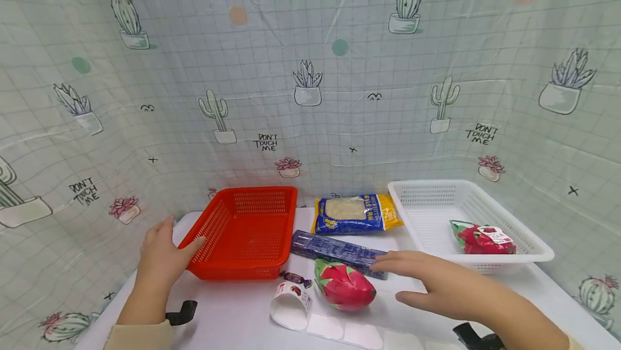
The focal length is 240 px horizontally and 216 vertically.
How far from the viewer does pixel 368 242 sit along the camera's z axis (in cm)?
64.6

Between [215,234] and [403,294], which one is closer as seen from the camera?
[403,294]

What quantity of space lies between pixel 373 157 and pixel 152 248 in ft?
1.977

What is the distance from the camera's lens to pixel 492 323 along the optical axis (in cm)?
27.7

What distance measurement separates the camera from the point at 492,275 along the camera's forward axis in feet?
1.770

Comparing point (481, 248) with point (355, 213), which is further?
point (355, 213)

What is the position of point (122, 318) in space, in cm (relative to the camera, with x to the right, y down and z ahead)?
(-29.3, 25.2, 37.5)

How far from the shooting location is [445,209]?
0.767m

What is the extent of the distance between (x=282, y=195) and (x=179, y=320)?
447mm

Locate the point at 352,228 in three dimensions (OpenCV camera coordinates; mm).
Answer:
(132, 169, 688)

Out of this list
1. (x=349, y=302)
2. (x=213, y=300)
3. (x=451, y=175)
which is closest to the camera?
(x=349, y=302)

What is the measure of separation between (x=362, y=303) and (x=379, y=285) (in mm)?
112

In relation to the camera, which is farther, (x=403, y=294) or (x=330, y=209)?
(x=330, y=209)

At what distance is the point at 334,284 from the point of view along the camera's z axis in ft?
1.544

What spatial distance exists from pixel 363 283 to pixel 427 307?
148mm

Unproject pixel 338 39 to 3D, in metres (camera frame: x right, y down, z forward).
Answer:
(0.072, -0.350, 0.546)

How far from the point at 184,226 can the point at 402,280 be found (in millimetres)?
654

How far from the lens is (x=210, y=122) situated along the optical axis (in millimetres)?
649

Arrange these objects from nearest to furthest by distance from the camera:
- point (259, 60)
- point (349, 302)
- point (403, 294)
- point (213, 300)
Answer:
1. point (403, 294)
2. point (349, 302)
3. point (213, 300)
4. point (259, 60)

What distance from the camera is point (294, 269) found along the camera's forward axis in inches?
23.59

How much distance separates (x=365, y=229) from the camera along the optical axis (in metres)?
0.683

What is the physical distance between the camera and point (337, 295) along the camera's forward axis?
1.521 ft

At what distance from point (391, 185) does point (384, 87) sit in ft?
1.072
